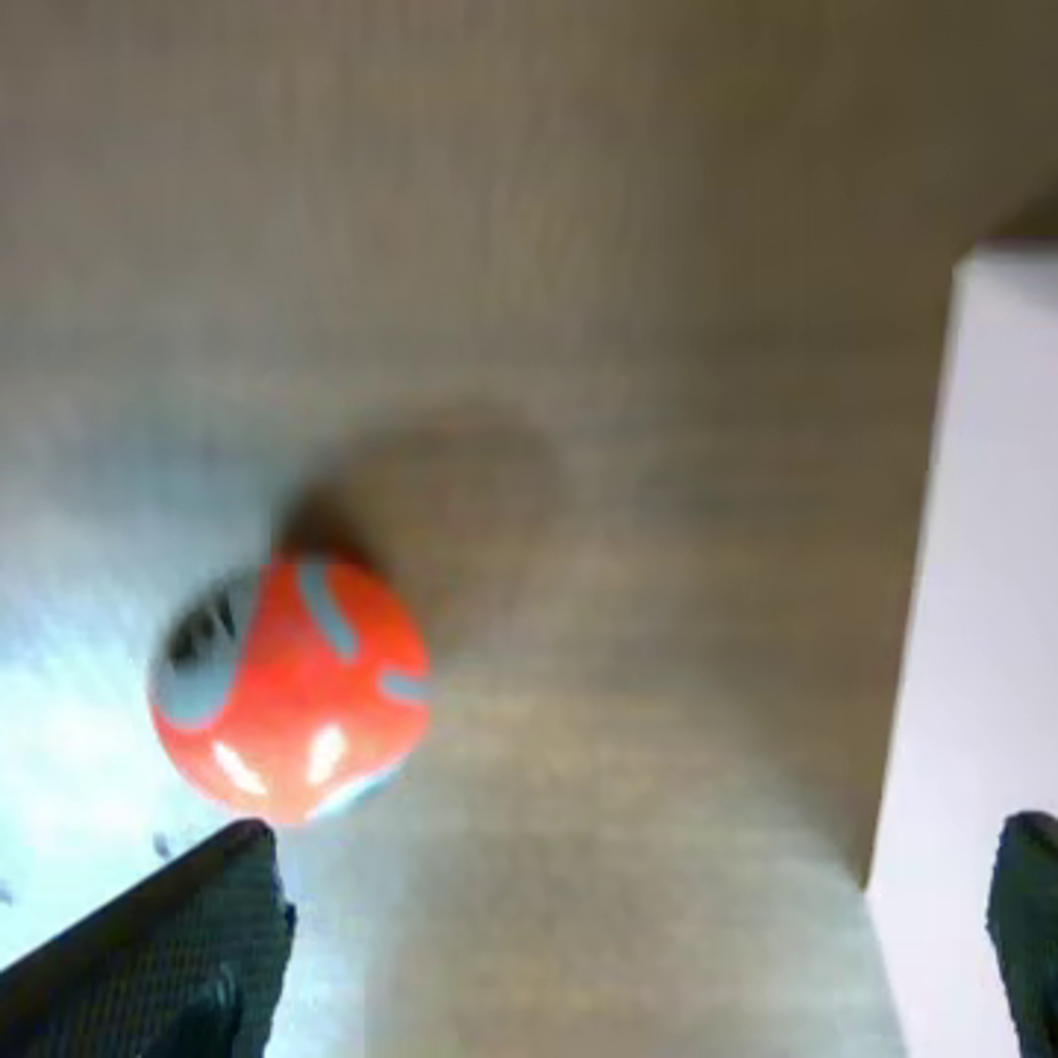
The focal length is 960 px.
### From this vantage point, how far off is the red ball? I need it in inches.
7.7 inches

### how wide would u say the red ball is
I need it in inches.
2.2 inches

